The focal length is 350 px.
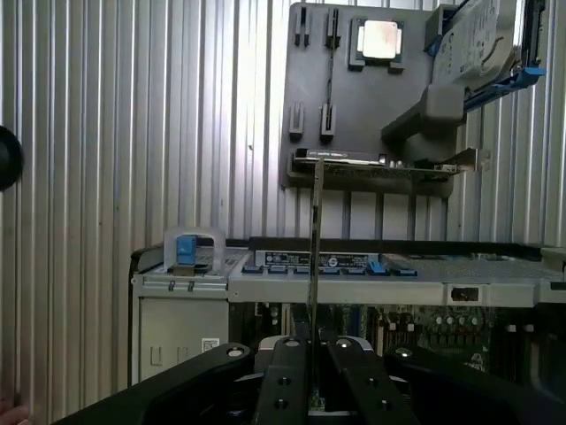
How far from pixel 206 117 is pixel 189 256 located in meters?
0.22

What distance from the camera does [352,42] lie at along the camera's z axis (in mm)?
395

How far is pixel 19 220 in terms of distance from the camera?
41.8 cm

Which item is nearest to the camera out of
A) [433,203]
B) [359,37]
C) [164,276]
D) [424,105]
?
[164,276]

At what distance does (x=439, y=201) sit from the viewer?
0.42 metres

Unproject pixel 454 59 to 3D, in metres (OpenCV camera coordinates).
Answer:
(0.176, -0.160, 0.353)

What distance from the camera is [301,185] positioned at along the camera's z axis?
0.41 metres

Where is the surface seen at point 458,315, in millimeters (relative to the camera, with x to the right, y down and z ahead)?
(205, 115, 403)

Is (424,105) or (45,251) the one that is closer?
(424,105)

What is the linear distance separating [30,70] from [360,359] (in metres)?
0.51

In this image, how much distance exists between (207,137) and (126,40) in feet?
0.50

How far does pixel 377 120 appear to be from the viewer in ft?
1.34

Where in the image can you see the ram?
[317, 240]

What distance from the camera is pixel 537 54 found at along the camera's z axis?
26.0 centimetres

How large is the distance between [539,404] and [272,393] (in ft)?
0.19

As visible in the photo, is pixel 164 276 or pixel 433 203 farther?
pixel 433 203

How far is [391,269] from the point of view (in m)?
0.28

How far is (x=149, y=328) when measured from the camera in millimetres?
257
